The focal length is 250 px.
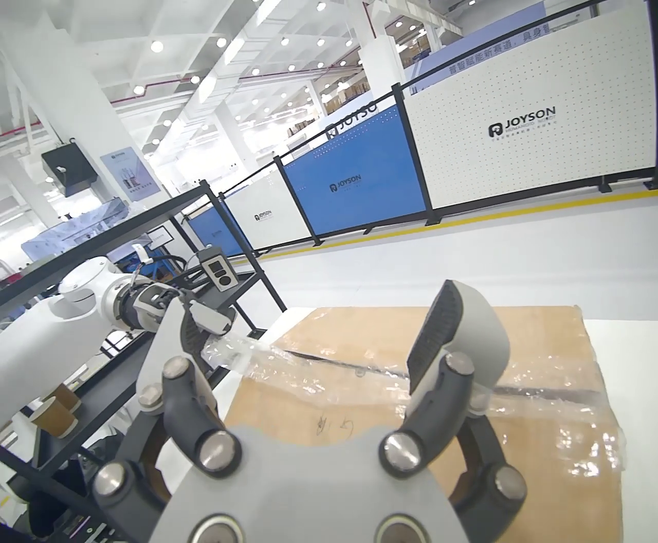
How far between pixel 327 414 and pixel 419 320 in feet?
0.45

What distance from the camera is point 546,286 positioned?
114.6cm

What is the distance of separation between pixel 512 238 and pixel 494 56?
1110 millimetres

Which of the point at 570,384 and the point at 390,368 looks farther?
the point at 390,368

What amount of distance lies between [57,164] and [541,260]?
14.651 feet

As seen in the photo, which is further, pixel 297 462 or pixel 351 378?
pixel 351 378

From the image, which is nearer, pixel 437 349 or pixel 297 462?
pixel 297 462

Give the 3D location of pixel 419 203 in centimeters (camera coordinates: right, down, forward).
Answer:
(82.9, -57.4, 208.5)

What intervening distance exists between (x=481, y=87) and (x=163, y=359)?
2.10m

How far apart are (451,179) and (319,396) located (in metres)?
2.06

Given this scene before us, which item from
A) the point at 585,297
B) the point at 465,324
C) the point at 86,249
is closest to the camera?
the point at 465,324

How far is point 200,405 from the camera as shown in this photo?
0.225ft

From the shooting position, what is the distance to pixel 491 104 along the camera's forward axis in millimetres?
1479

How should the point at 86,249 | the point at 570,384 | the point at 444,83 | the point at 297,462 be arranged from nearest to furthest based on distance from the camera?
1. the point at 297,462
2. the point at 570,384
3. the point at 86,249
4. the point at 444,83

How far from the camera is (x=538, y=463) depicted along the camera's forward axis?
139mm

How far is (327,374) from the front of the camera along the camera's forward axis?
10.51 inches

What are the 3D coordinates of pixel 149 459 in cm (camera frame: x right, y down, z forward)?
(-4.9, 5.4, 6.9)

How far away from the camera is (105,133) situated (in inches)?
112.34

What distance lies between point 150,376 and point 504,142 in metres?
2.15

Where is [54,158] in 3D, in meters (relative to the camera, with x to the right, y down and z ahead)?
(-2.953, -1.283, 2.538)

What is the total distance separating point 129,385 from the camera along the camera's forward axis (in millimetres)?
590

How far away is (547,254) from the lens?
4.254 ft

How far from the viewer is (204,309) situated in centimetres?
26.7
